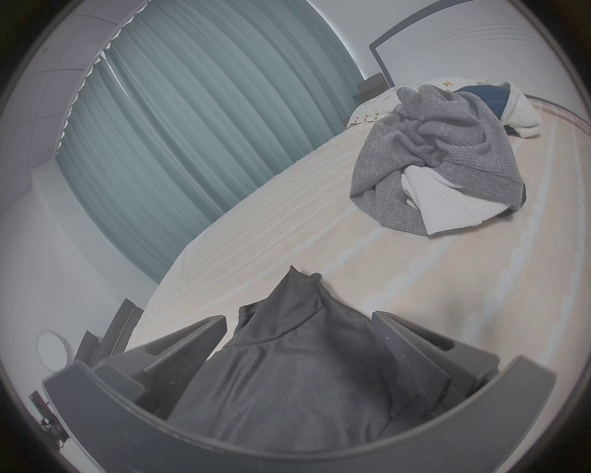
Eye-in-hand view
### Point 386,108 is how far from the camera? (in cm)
51.4 cm

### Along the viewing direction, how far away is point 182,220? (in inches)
54.4 in

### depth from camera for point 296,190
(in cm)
51.9 cm

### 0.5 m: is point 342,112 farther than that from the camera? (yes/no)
yes

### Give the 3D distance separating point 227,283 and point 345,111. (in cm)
150.6 cm

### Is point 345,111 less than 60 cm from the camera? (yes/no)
no

